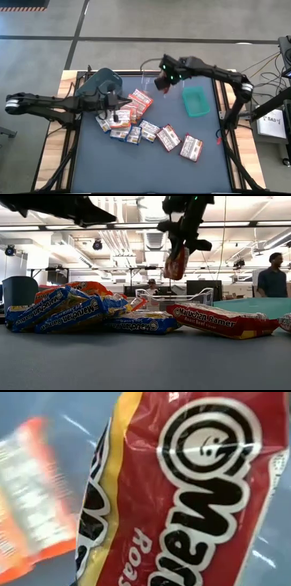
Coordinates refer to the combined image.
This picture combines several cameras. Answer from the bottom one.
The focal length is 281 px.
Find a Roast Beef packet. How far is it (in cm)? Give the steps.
Pixel: (180, 522)
Edges: (83, 508), (251, 543)
Span in the image = sqrt((251 - 83)**2 + (543 - 508)**2) = 172 px
Real span ~ 4.1 cm
Depth = focal length * real span / span in the image = 281 * 4.1 / 172 = 6.7 cm
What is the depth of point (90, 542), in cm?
7.3
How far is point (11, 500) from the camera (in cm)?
27.9
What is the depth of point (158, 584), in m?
0.07
